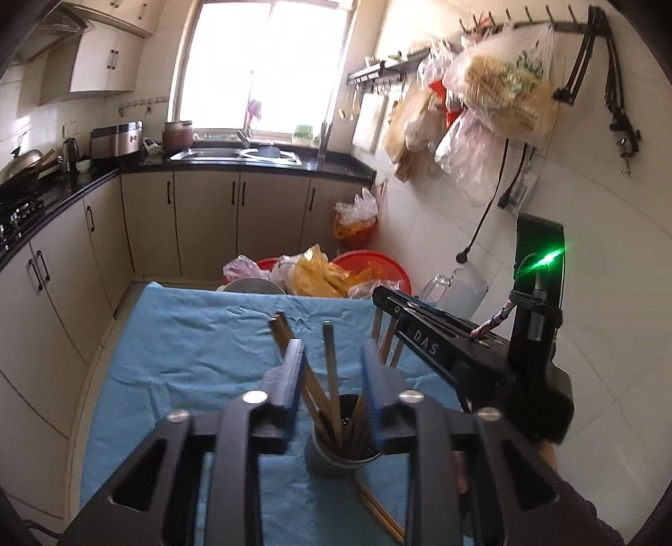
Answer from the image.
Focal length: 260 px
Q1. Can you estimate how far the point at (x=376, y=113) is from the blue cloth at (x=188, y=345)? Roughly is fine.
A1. 145 centimeters

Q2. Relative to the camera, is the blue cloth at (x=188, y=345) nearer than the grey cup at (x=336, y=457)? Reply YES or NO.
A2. NO

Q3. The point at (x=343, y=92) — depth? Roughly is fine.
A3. 146 centimeters

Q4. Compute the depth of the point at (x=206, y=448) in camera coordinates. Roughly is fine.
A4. 6 centimeters

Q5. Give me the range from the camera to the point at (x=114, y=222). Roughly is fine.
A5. 101 centimeters

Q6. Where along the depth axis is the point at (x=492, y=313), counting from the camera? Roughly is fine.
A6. 59 centimeters

